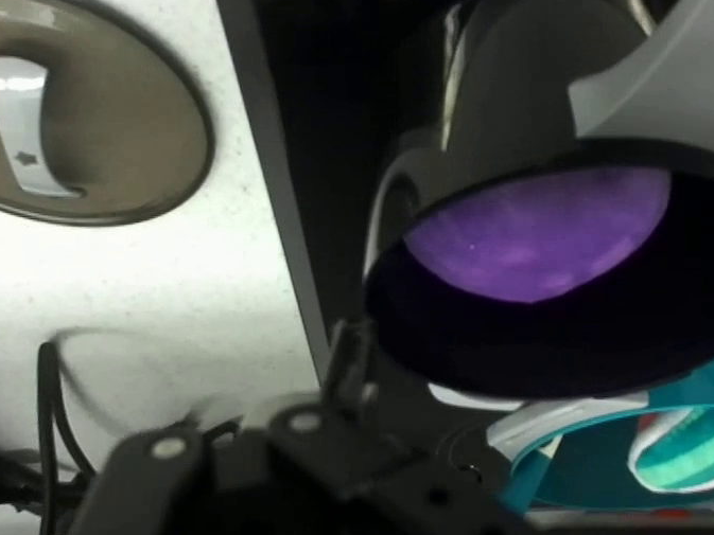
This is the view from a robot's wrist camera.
Could you check if the black stove at pixel (329, 52) is closer to the camera than 40 cm?
yes
Is the gap between the camera and the shiny grey lid at pixel (117, 127) smaller than 50 cm?
yes
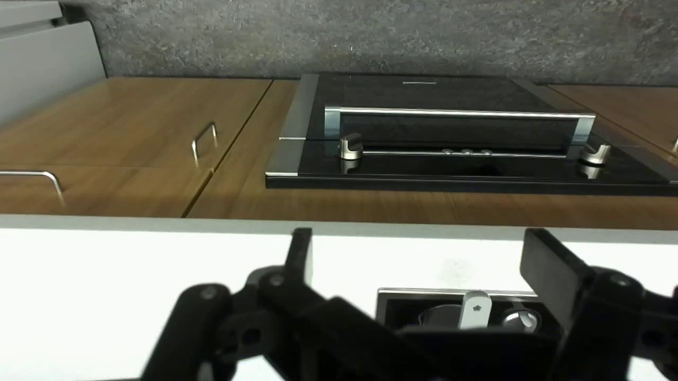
Could you check if point (315, 315) is closer to the camera than 6.7 cm?
no
Is the gap between the camera and the handle at pixel (476, 307) smaller than 80 cm?
yes
